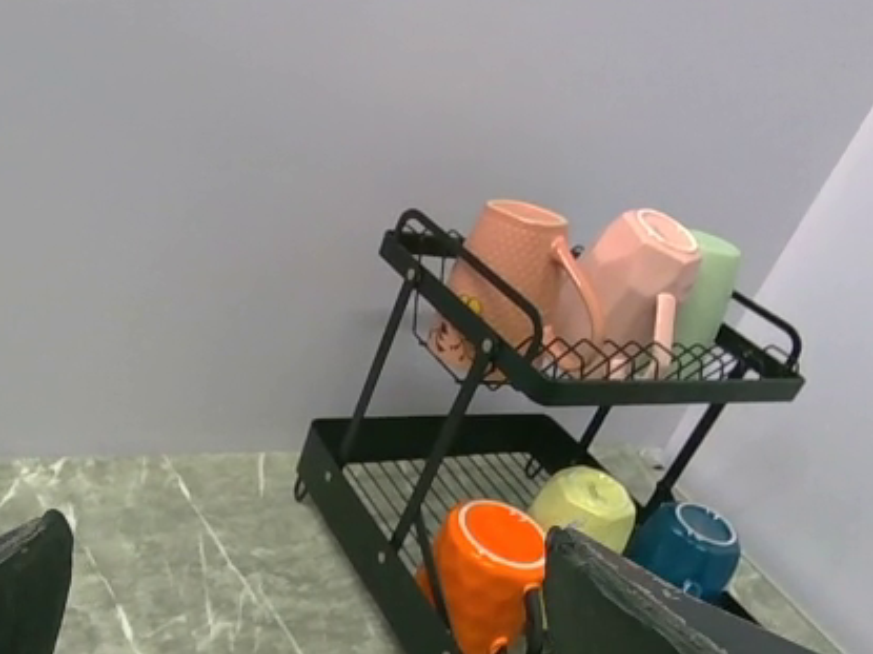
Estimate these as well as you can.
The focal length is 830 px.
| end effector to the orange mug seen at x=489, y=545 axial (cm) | 22.4 |
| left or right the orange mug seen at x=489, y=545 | right |
